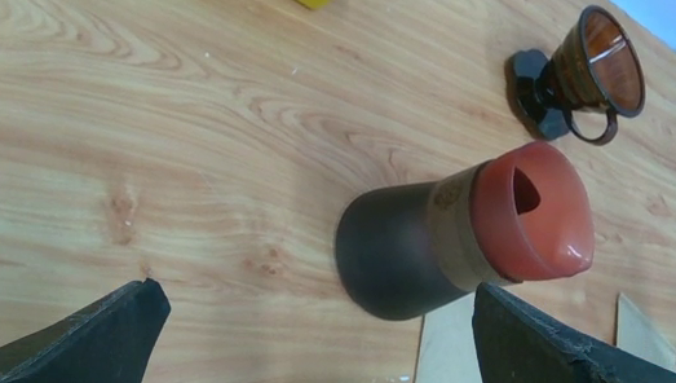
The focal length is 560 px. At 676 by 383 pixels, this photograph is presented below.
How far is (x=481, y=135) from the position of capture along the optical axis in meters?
0.498

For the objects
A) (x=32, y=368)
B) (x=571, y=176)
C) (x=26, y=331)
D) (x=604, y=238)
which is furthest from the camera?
(x=604, y=238)

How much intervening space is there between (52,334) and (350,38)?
0.366 m

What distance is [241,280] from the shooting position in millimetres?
316

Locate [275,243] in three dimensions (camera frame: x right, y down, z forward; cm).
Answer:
(-3.8, 3.2, 33.7)

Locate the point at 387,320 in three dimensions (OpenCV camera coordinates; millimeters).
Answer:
(32, 86, 369)

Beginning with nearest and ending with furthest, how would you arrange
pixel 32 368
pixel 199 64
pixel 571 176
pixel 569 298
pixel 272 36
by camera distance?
pixel 32 368 < pixel 571 176 < pixel 199 64 < pixel 272 36 < pixel 569 298

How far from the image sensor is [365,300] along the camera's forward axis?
35.6 centimetres

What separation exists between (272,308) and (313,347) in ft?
0.119

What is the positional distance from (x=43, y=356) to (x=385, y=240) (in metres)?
0.258

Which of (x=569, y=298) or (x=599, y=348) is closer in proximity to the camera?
(x=599, y=348)

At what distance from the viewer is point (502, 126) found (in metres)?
0.523

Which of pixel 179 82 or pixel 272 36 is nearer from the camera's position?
pixel 179 82

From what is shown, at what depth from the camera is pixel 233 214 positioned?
32.4 centimetres

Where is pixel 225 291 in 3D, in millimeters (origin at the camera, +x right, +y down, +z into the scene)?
(-63, 56, 307)

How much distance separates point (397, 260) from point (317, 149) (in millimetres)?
98

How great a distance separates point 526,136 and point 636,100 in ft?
0.326

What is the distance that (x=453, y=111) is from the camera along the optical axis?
1.583 ft

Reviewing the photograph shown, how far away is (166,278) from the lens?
0.948 feet

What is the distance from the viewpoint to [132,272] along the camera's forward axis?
10.98 inches

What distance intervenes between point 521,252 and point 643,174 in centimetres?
49.5

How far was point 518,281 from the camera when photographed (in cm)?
29.3

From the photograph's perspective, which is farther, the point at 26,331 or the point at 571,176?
the point at 571,176
